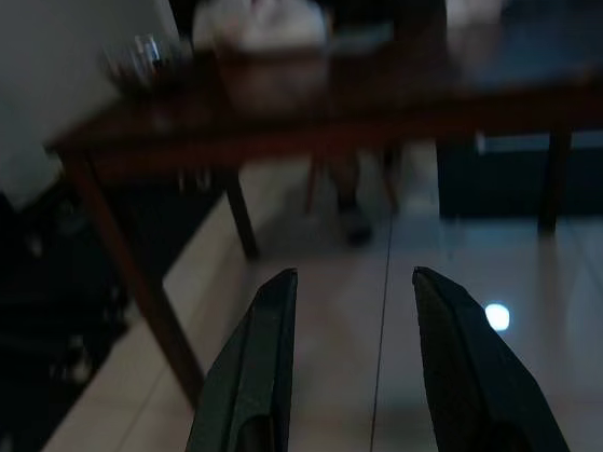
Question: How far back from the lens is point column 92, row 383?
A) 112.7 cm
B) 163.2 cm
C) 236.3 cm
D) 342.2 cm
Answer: A

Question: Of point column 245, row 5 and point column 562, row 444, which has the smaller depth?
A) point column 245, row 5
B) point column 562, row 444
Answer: B

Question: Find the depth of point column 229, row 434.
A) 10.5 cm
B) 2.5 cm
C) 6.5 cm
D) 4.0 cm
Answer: C

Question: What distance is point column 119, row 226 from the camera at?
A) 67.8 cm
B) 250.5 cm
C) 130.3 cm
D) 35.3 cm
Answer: A

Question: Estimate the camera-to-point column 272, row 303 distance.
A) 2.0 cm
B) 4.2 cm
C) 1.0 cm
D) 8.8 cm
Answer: D

